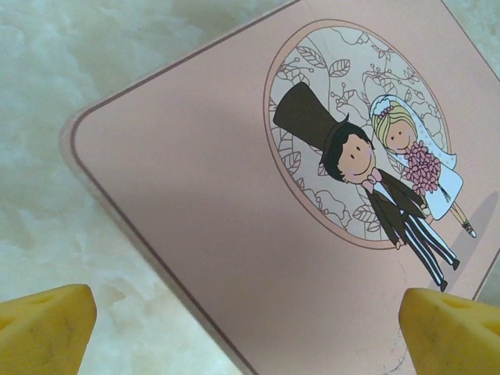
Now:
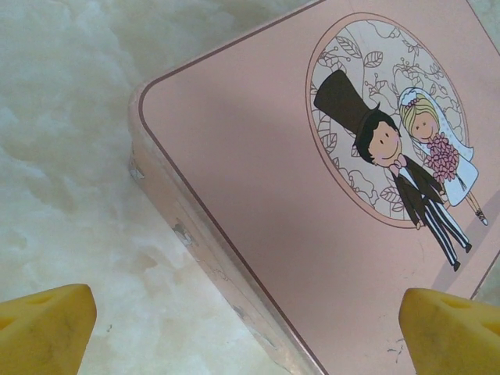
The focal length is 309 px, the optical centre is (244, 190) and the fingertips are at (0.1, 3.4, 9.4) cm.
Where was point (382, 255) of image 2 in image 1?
[357, 281]
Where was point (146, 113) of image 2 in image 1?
[79, 146]
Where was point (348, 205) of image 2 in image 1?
[317, 229]
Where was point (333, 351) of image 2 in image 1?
out of view
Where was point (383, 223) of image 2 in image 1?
[358, 246]
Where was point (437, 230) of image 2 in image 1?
[419, 248]
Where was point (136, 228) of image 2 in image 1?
[101, 259]
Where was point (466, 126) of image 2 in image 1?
[446, 132]
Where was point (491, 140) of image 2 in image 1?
[475, 144]
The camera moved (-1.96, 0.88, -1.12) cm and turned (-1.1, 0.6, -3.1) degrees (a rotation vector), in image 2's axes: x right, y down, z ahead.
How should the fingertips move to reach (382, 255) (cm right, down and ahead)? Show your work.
Same point in image 1: (357, 281)
Lens distortion: small
With the camera's turn undone = (357, 281) rotated by (1.1, -0.6, 3.1) degrees = (348, 280)
Disparity in x = 348 − 382 = -34 px
Pixels from centre = 348 − 244 = 104 px
Depth = (focal length × move right − pixels from centre × move ahead) / disparity = (309 × (-1.96) − 104 × (-1.12)) / (-34) = (-605.64 − (-116.48)) / (-34) = -489.16 / (-34) = 14.4 cm
Right of the camera = (x − centre x) × depth / focal length = (382 − 244) × 14.4 / 309 = 6.4 cm
Down from the camera = (y − centre y) × depth / focal length = (255 − 190) × 14.4 / 309 = 3.0 cm
Offset = (right, down, depth) − fingertips = (6.4, 3.0, 14.4) − (0.1, 3.4, 9.4) = (6.3, -0.4, 5.0) cm
Would the fingertips close on that exact spot? no
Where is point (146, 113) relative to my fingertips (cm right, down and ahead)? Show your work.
Same point in image 1: (79, 146)
Lens distortion: small
With the camera's turn undone = (79, 146) rotated by (1.1, -0.6, 3.1) degrees = (77, 131)
Disparity in x = 77 − 146 = -69 px
Pixels from centre = 77 − 244 = -167 px
Depth = (focal length × move right − pixels from centre × move ahead) / disparity = (309 × (-1.96) − (-167) × (-1.12)) / (-69) = (-605.64 − 187.04) / (-69) = -792.68 / (-69) = 11.5 cm
Right of the camera = (x − centre x) × depth / focal length = (146 − 244) × 11.5 / 309 = -3.6 cm
Down from the camera = (y − centre y) × depth / focal length = (113 − 190) × 11.5 / 309 = -2.9 cm
Offset = (right, down, depth) − fingertips = (-3.6, -2.9, 11.5) − (0.1, 3.4, 9.4) = (-3.7, -6.3, 2.1) cm
Would the fingertips close on that exact spot? no
